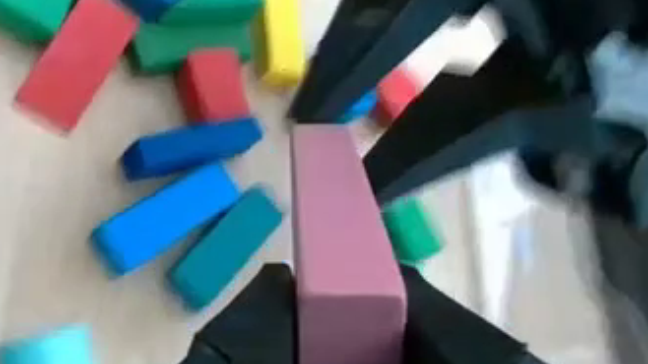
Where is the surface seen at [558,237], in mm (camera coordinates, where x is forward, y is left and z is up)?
(518, -185, -44)

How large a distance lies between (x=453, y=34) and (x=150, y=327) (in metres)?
0.360

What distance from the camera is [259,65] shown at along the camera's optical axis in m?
0.380

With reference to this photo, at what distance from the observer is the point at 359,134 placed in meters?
0.421

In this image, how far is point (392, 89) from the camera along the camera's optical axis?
424mm

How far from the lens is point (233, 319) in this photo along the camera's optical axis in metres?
0.080

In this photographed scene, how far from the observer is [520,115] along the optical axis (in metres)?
0.193

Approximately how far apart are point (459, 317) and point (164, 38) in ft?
0.930

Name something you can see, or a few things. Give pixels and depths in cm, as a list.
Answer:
- pink bar (339, 244): 10.3 cm

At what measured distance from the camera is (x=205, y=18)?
13.77 inches

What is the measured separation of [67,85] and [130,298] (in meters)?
0.104

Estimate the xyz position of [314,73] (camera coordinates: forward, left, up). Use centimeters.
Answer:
(18.1, 0.3, 3.1)

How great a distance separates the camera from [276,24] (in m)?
0.383

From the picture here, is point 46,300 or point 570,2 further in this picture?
point 46,300

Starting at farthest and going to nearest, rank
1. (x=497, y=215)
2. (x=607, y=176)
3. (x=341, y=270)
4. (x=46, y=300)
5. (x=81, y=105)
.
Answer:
(x=497, y=215)
(x=81, y=105)
(x=46, y=300)
(x=607, y=176)
(x=341, y=270)

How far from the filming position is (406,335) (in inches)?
3.37

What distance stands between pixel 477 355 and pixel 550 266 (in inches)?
17.84

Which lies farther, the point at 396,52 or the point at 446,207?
the point at 446,207
